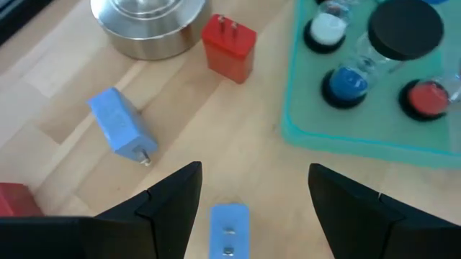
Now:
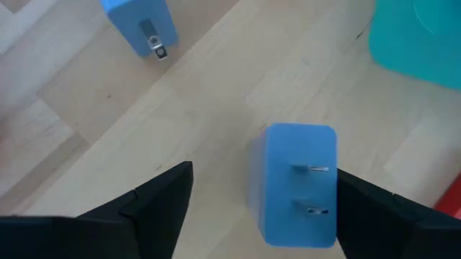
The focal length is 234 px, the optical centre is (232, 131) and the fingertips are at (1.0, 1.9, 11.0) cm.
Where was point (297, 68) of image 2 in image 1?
[236, 155]
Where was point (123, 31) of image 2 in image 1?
[124, 155]
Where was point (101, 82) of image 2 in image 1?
[113, 180]
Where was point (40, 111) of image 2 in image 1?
[76, 203]
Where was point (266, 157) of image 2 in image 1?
[211, 225]
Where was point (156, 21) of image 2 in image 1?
[143, 145]
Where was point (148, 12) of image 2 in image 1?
[139, 141]
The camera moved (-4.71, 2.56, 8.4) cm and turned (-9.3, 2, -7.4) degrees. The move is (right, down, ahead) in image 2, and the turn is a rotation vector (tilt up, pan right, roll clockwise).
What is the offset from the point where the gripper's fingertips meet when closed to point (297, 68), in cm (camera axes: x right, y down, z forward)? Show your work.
Same point in image 1: (236, 155)
Lens distortion: small
With the camera's turn undone = (236, 155) rotated by (9.3, -2, 7.4) degrees = (227, 117)
Shift in x = 227 - 297 = -70 px
Pixels from centre = 227 - 232 = -5 px
Depth = (focal length * move right - pixels from centre * move ahead) / shift = (234 * (-4.71) - (-5) * 8.4) / (-70) = (-1102.14 - (-42)) / (-70) = -1060.14 / (-70) = 15.1 cm
Right of the camera = (x - centre x) * depth / focal length = (297 - 232) * 15.1 / 234 = 4.2 cm
Down from the camera = (y - centre y) * depth / focal length = (68 - 131) * 15.1 / 234 = -4.1 cm
Offset = (right, down, depth) - fingertips = (4.2, -4.1, 15.1) - (1.0, 1.9, 11.0) = (3.2, -6.0, 4.1) cm
Between the fingers? no
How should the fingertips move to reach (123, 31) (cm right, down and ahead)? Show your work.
Same point in image 1: (124, 155)
Lens distortion: small
With the camera's turn undone = (124, 155) rotated by (9.3, -2, 7.4) degrees = (114, 102)
Shift in y = 102 - 31 = 71 px
Pixels from centre = 102 - 131 = -29 px
Depth = (focal length * move down - pixels from centre * move ahead) / shift = (234 * 2.56 - (-29) * 8.4) / 71 = (599.04 - (-243.6)) / 71 = 842.64 / 71 = 11.9 cm
Right of the camera = (x - centre x) * depth / focal length = (123 - 232) * 11.9 / 234 = -5.5 cm
Down from the camera = (y - centre y) * depth / focal length = (31 - 131) * 11.9 / 234 = -5.1 cm
Offset = (right, down, depth) - fingertips = (-5.5, -5.1, 11.9) - (1.0, 1.9, 11.0) = (-6.5, -7.0, 0.9) cm
Between the fingers? no
